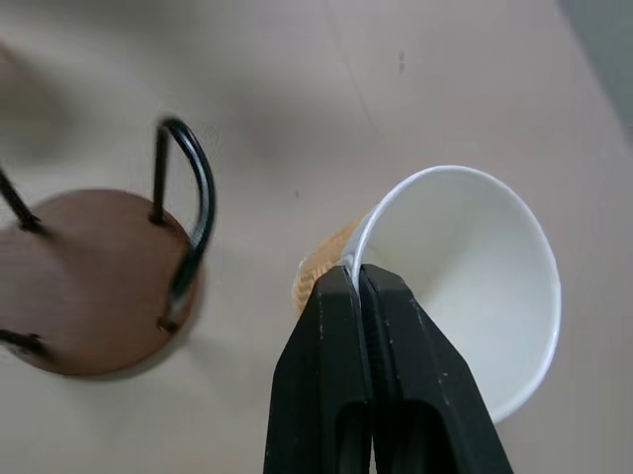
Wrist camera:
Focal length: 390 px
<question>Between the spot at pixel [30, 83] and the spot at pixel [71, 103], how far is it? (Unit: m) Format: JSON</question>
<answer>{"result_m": 0.026}</answer>
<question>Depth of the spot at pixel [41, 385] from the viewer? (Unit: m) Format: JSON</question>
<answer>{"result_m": 0.204}</answer>
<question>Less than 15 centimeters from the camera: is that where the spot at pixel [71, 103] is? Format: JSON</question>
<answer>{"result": false}</answer>
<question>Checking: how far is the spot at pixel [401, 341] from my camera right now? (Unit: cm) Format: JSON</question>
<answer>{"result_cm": 6.5}</answer>
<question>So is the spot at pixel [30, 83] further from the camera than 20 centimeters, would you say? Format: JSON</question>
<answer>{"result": true}</answer>
